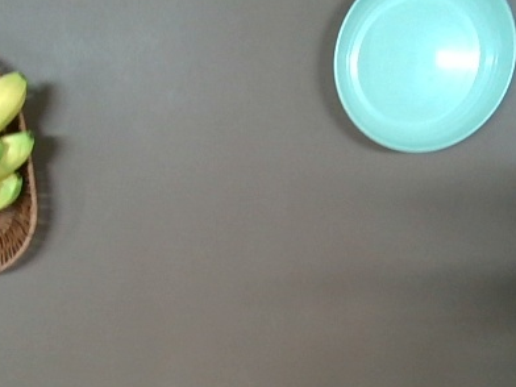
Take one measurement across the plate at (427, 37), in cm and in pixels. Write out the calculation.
Physical size ≈ 19.8 cm
Edge pixels: (335, 55), (515, 55)
Size in pixels = 515 − 335 = 180 px
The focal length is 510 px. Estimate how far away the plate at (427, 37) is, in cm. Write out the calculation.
Distance from the camera = focal length × physical size / size in pixels = 510 × 19.8 / 180 = 56.1 cm
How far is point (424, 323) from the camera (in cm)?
67.6
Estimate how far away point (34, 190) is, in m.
0.61
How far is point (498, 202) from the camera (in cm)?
62.6
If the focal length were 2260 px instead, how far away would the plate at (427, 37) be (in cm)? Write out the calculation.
Distance from the camera = focal length × physical size / size in pixels = 2260 × 19.8 / 180 = 248.6 cm
